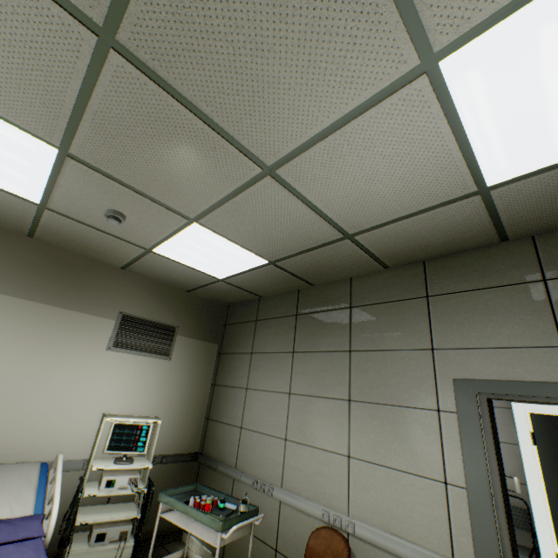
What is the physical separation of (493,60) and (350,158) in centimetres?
73

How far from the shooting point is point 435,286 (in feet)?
8.55

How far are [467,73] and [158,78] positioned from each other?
1.44 metres

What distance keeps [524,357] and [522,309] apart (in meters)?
0.35

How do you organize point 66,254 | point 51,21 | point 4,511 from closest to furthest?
point 51,21 < point 4,511 < point 66,254

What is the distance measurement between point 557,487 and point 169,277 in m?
5.95

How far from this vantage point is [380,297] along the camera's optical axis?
2.96 meters

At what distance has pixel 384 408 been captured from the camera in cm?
254

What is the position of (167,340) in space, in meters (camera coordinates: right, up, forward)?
(-1.65, -0.91, 4.15)

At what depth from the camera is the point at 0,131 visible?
180cm

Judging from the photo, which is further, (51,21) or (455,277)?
(455,277)

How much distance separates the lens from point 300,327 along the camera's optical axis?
142 inches

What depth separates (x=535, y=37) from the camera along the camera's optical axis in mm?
1077

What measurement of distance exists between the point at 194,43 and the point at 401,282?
2.53m

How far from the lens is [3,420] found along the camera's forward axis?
111 inches

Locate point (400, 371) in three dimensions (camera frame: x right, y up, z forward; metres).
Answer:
(1.12, -0.85, 2.56)

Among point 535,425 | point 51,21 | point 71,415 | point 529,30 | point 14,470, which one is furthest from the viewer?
point 535,425

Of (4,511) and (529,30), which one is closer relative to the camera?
(529,30)

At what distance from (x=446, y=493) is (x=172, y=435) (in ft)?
11.1

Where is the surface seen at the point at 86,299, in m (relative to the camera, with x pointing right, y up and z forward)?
(-2.44, -0.26, 3.54)

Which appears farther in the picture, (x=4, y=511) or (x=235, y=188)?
(x=4, y=511)

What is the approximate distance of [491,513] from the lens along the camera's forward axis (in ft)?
6.05

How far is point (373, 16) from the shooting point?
1068mm
